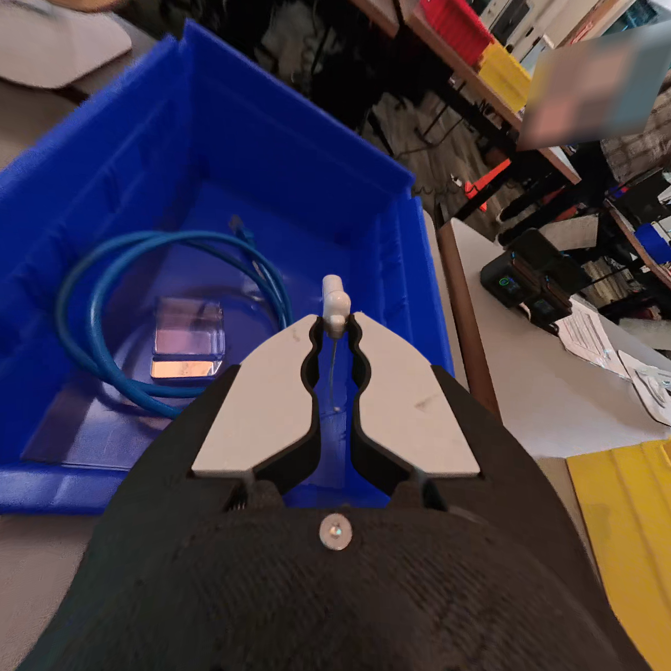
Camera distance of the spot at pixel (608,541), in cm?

It's about 29.2 cm away.

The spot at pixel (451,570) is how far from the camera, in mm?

It's about 45 mm away.

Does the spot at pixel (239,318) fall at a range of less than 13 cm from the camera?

Nope

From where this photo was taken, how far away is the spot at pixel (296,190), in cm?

The camera is 28.9 cm from the spot at pixel (296,190).

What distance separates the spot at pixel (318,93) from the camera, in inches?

62.9 in or so.

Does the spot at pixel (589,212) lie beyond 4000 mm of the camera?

Nope

